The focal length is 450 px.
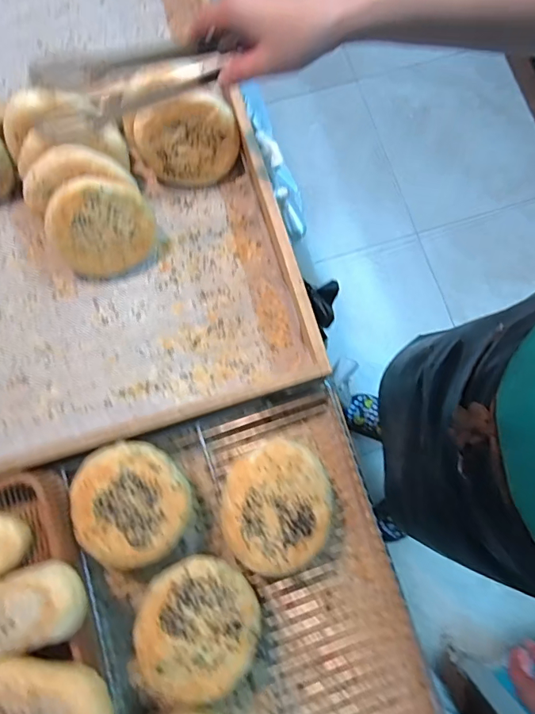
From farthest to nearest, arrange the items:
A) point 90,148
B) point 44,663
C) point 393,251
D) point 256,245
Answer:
point 393,251, point 256,245, point 90,148, point 44,663

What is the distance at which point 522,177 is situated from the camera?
152.3 centimetres

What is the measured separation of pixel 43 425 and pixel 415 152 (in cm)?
158.9

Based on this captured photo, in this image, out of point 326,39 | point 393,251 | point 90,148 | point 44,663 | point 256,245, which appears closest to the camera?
point 326,39

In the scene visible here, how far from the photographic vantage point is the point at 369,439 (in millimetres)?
1300

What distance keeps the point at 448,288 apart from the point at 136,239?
111.1cm

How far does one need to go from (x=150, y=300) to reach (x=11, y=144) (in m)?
0.237

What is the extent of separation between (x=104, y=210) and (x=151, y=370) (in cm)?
18.9

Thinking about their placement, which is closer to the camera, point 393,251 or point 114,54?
point 114,54

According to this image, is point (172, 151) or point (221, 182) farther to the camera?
point (221, 182)

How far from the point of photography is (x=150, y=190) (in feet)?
1.948

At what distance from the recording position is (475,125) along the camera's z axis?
5.024 feet

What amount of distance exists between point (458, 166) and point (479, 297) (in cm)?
63.9

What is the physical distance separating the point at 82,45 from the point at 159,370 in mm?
493

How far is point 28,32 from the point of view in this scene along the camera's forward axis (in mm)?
653

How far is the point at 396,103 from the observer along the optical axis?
147.5 cm

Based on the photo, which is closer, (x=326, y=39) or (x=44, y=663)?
(x=326, y=39)

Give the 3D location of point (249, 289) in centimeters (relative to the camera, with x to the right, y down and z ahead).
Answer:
(-2.2, -8.6, 56.0)

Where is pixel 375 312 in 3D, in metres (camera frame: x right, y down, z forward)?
(0.342, -0.144, 1.390)

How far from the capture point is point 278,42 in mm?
344

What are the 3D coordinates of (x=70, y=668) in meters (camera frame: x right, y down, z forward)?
(-0.164, 0.260, 0.404)

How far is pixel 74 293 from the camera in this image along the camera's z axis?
572mm

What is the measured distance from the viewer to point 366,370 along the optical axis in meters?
1.344
